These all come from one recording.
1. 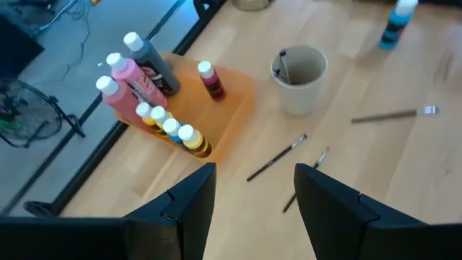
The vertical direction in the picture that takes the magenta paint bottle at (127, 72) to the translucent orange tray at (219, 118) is down.
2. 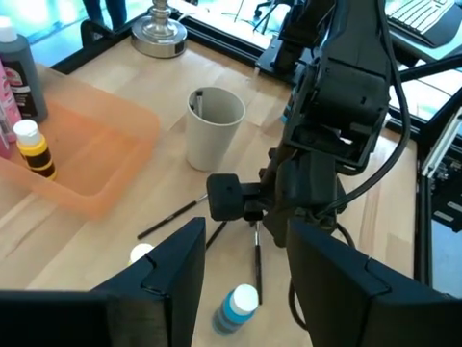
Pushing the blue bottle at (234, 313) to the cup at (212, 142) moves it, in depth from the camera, farther
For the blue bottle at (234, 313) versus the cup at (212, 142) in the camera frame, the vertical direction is down.
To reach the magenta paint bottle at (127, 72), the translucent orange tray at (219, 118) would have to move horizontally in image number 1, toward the left.
